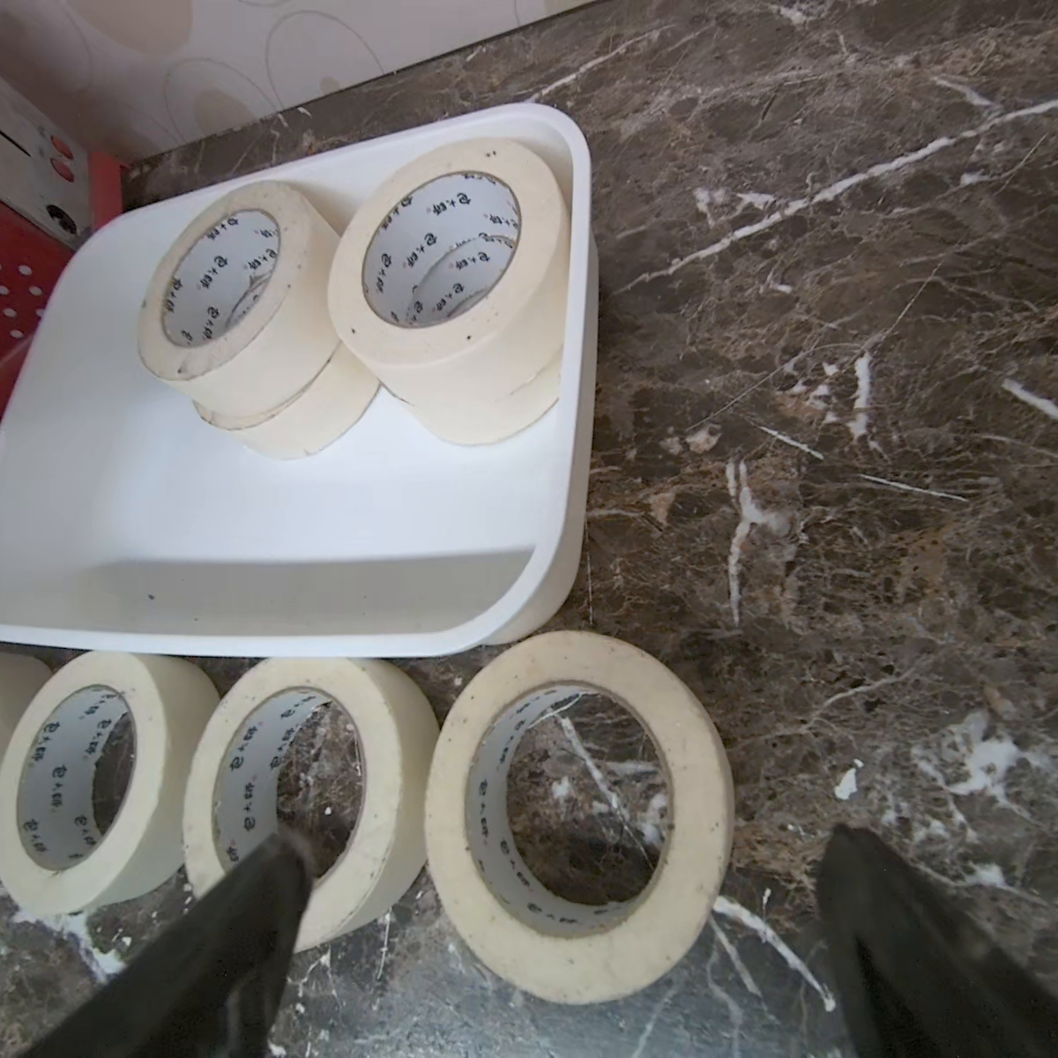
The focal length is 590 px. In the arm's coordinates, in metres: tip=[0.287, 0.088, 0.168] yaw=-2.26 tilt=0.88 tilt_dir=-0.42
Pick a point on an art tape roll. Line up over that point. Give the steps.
Art tape roll: at (573, 953)
Spot straight below the gripper: (679, 816)
Error right in the picture ≈ -0.039 m
Error up in the picture ≈ -0.041 m
Picture right, in the arm's axes = (cos(yaw), sin(yaw)) = (cos(-2.26), sin(-2.26)) = (-0.636, -0.772)
Picture up, in the arm's axes = (-sin(yaw), cos(yaw)) = (0.772, -0.636)
Move = error right × picture right + error up × picture up = -0.039 × (-0.636, -0.772) + (-0.041) × (0.772, -0.636) = (-0.007, 0.056) m
New position = tip + move = (0.287, 0.088) + (-0.007, 0.056) = (0.280, 0.144) m
Distance to move = √((-0.007)² + 0.056²) = 0.056 m
Lined up before the move (within 0.02 m)? 0.056 ≥ 0.02, so no
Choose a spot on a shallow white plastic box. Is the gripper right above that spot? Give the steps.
Shallow white plastic box: at (144, 538)
Spot straight below the gripper: (679, 816)
Error right in the picture ≈ -0.339 m
Error up in the picture ≈ 0.142 m
Picture right, in the arm's axes = (cos(yaw), sin(yaw)) = (cos(-2.26), sin(-2.26)) = (-0.636, -0.772)
Picture up, in the arm's axes = (-sin(yaw), cos(yaw)) = (0.772, -0.636)
Move = error right × picture right + error up × picture up = -0.339 × (-0.636, -0.772) + 0.142 × (0.772, -0.636) = (0.325, 0.171) m
New position = tip + move = (0.287, 0.088) + (0.325, 0.171) = (0.612, 0.259) m
Distance to move = √(0.325² + 0.171²) = 0.367 m
Lined up (within 0.02 m)? 0.367 ≥ 0.02, so no
